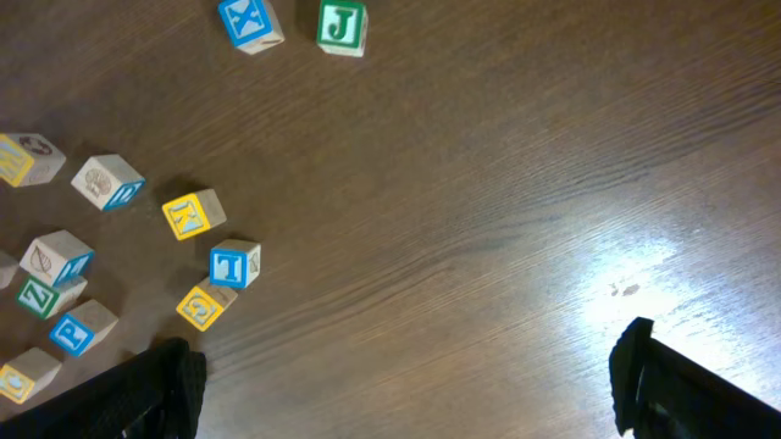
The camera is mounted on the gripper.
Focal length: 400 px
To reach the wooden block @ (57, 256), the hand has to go left.
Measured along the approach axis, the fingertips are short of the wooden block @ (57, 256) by 20.4cm.
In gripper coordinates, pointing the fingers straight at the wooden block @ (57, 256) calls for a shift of 27.0cm to the left and 9.0cm down.
